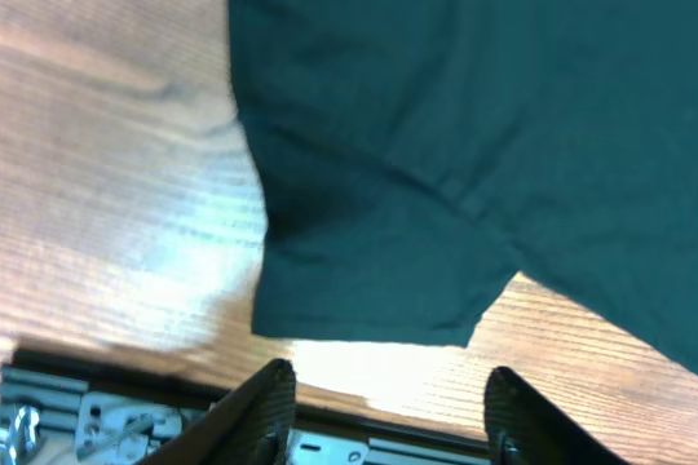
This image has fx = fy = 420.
How far ahead along the tool axis is the black fabric near (556, 140) from the TCP?
18 centimetres
Left or right: where is the black fabric near (556, 140) relative to the jaws?
Right
